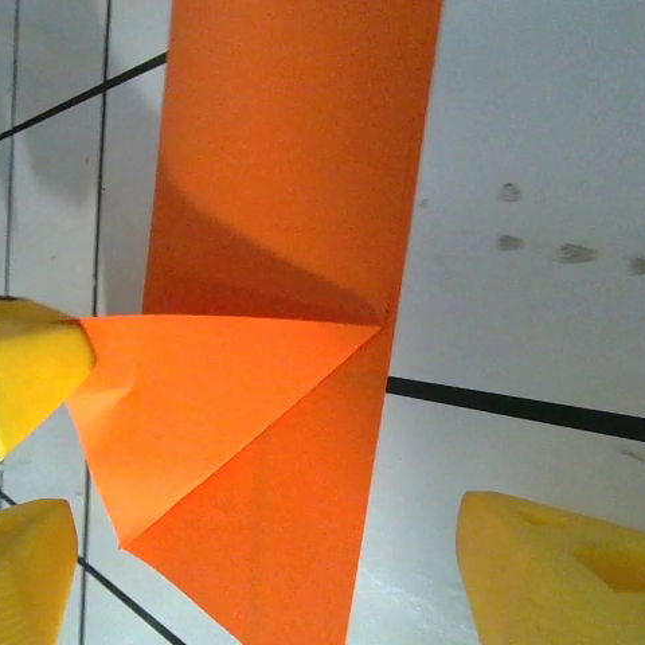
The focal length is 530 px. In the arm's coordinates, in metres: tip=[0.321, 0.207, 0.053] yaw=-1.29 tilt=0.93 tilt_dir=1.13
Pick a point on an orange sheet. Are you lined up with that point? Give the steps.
Orange sheet: pixel (226, 413)
Spot straight below the gripper: (389, 487)
Error right in the picture ~ -0.051 m
Error up in the picture ~ 0.015 m
Picture right, in the arm's axes = (cos(yaw), sin(yaw)) = (cos(-1.29), sin(-1.29)) = (0.277, -0.961)
Picture up, in the arm's axes = (-sin(yaw), cos(yaw)) = (0.961, 0.277)
Move = error right * picture right + error up * picture up = -0.051 * (0.277, -0.961) + 0.015 * (0.961, 0.277) = (0.000, 0.053) m
New position = tip + move = (0.321, 0.207) + (0.000, 0.053) = (0.321, 0.260) m
Distance to move = sqrt(0.000**2 + 0.053**2) = 0.053 m
Lined up (within 0.02 m)? 0.053 >= 0.02, so no
